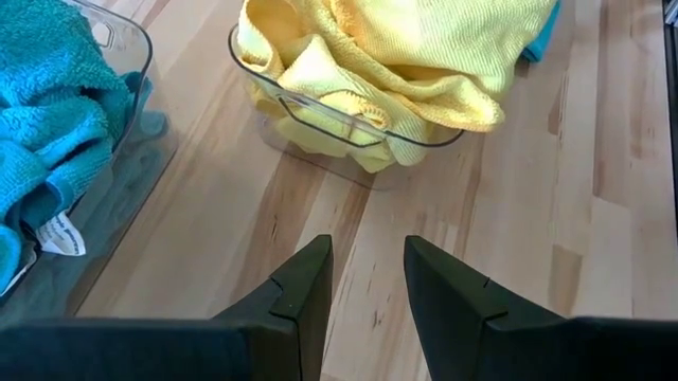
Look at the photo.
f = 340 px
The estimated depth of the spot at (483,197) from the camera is 0.330 m.
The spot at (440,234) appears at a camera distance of 0.309 m.
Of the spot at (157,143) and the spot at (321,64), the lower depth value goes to the spot at (321,64).
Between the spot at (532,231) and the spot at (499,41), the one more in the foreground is the spot at (499,41).
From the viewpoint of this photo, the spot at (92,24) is 0.218 m away.
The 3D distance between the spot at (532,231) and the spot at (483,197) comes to 0.055 m.
